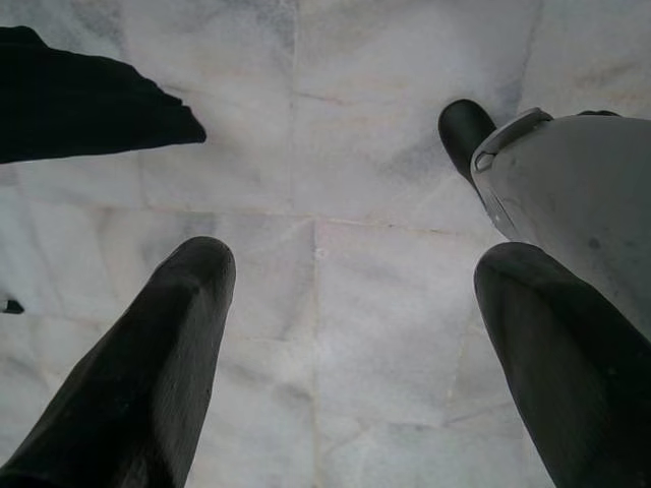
Which is closer to where the photo was taken from, the surface at [490, 33] or the surface at [268, 288]?

The surface at [490, 33] sits closer.

Estimate the distance between the camera and the surface at [350, 452]. Use cm.

The camera is 77.6 cm from the surface at [350, 452].

For this image, is the surface at [322, 272] less than 50 cm away from the camera? Write 1 for yes and 0 for no.

0

I need the depth offset of the surface at [119, 294] relative to the surface at [424, 205], please. Use cm.

About 17.4 cm.

The surface at [361, 76] closer than 100 cm to the lens? Write 1 for yes and 0 for no.

1

So how far is the surface at [268, 288] from the surface at [322, 272]? Use cm.

Looks like 10.1 cm.

Please determine how far apart the surface at [361, 76] and the surface at [424, 205] are. Use cm.

That's roughly 19.9 cm.

